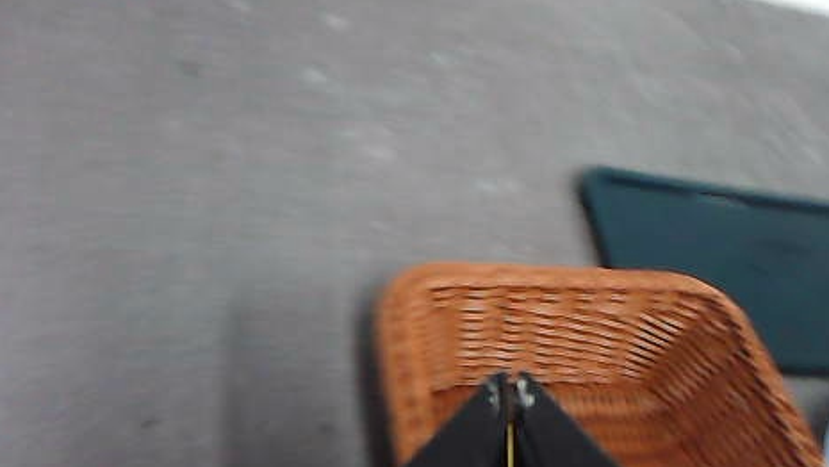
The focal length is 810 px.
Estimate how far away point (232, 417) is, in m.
0.354
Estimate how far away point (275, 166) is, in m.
0.466
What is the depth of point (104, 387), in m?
0.344
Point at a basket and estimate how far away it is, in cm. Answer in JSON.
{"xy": [649, 355], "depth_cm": 43.2}
